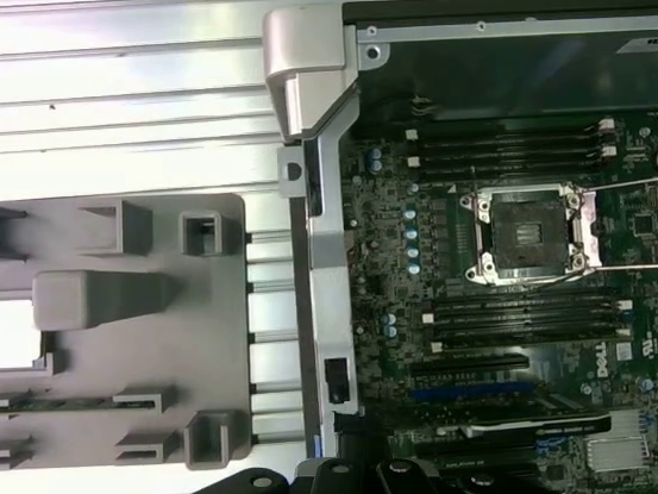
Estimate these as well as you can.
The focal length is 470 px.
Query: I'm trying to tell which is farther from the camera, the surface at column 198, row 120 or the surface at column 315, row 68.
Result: surface at column 198, row 120
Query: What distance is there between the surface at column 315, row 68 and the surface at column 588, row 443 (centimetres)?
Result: 33
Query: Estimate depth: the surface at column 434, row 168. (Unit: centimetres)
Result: 36
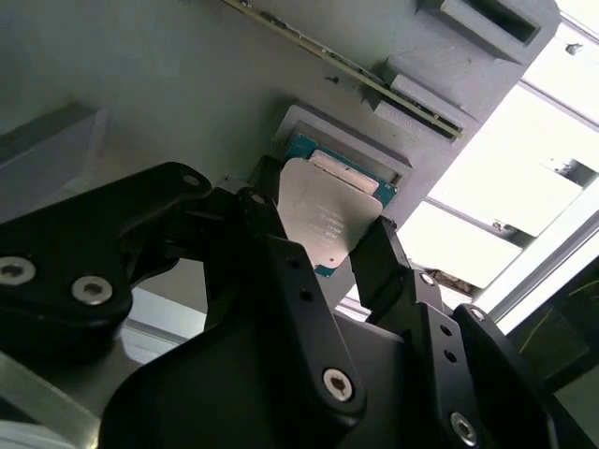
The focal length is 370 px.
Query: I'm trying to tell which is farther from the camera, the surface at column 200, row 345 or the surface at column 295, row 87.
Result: surface at column 295, row 87
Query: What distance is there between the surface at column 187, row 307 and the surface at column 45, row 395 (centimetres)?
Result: 17
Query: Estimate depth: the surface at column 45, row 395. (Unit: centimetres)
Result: 5
